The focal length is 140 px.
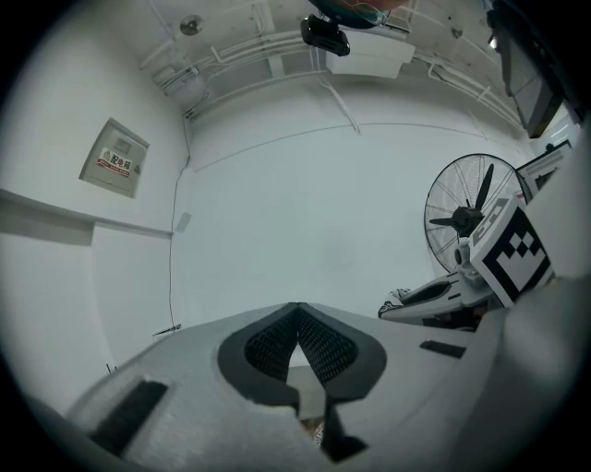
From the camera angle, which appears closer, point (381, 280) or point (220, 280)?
point (381, 280)

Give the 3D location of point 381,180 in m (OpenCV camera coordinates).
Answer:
(0.718, -0.458, 1.026)

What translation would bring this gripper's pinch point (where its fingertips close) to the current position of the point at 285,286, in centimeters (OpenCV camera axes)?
(-8.6, 32.8, 87.5)

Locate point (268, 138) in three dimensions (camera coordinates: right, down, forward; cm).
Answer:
(-28.6, -97.3, 123.9)

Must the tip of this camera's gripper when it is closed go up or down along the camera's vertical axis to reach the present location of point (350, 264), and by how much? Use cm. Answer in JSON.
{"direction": "down", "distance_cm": 16.1}

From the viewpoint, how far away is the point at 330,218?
3.384 feet

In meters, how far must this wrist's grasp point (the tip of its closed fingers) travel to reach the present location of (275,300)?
0.98

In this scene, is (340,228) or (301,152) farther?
(301,152)

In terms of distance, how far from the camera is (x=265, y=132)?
1257mm

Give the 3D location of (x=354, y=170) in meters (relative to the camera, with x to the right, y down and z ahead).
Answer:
(0.487, -0.546, 1.070)

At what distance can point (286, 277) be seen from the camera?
1.00m

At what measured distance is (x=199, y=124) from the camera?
143.3 centimetres

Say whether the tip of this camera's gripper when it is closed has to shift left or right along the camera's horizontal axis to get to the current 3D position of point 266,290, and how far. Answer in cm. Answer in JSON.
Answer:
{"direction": "left", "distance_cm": 23.4}

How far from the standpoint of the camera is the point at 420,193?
96.1 centimetres

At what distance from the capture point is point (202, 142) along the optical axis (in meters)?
1.37

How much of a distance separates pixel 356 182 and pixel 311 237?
0.59 meters

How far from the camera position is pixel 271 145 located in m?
1.22

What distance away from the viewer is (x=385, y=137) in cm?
108.5

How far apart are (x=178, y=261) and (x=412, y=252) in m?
2.02

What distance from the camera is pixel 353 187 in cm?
104.7

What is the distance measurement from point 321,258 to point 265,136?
1.31 meters

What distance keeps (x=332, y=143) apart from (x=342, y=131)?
7.88 inches

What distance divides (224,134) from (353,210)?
5.448 ft

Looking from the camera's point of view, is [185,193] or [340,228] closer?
[340,228]

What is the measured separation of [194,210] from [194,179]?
395 mm
